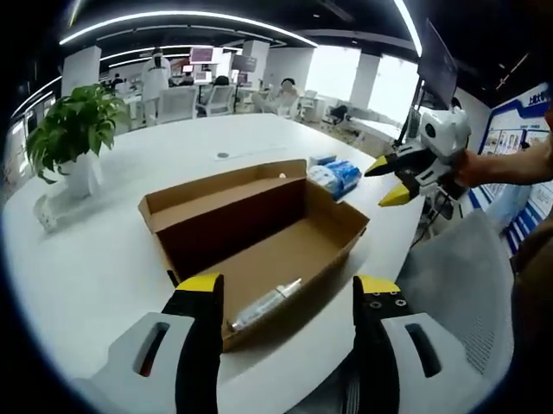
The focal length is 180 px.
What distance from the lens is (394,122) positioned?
371.6cm

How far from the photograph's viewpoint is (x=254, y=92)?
305.1 centimetres

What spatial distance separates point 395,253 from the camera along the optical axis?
0.353 metres

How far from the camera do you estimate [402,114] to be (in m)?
3.550

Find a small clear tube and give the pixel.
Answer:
(263, 304)

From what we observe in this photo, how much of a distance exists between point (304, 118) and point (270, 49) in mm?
3810

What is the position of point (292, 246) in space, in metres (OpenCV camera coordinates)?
(0.015, 0.083, 0.327)

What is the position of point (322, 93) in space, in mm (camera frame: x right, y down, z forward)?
(1136, -3152, 4671)

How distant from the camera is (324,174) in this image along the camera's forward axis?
1.427ft

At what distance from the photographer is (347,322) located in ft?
0.727

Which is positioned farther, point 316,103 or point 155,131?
point 316,103

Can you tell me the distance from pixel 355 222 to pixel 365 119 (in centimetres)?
471.0

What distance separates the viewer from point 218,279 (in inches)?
3.94

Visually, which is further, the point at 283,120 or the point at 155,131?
the point at 283,120

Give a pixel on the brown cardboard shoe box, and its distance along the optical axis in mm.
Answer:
(259, 241), 321 mm

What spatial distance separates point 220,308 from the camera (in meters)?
0.087

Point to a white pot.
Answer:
(83, 177)

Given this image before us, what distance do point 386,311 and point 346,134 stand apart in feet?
14.827

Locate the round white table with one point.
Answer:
[104,250]

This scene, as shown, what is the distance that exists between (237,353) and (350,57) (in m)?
5.835

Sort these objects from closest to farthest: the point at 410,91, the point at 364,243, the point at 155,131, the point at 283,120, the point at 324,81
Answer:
the point at 364,243, the point at 155,131, the point at 283,120, the point at 410,91, the point at 324,81
